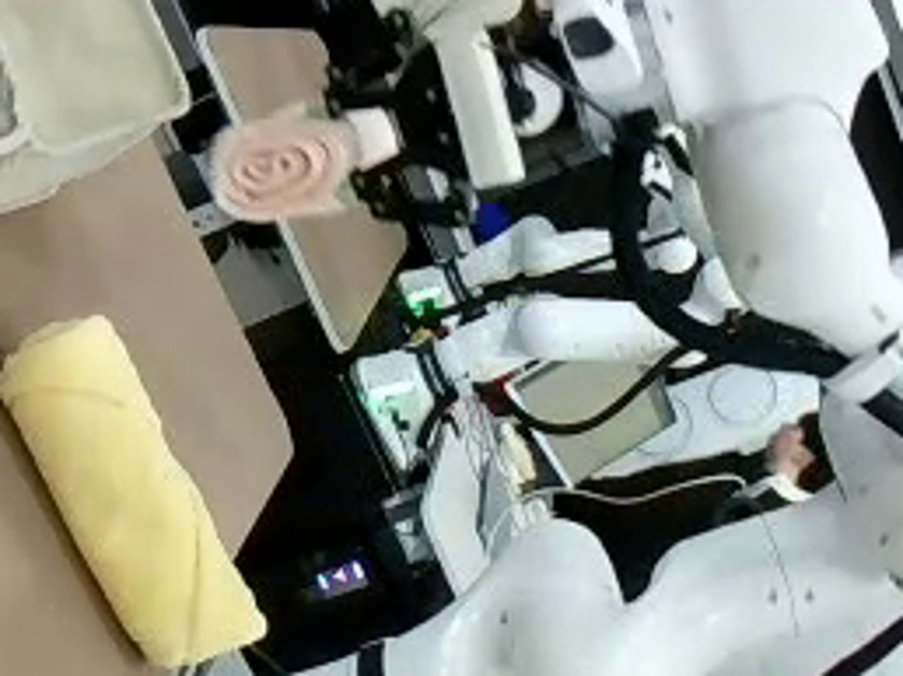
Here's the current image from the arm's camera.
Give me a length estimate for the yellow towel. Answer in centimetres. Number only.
21.4

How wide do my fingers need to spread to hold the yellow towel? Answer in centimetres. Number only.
7.2

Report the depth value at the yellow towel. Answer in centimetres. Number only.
71.5

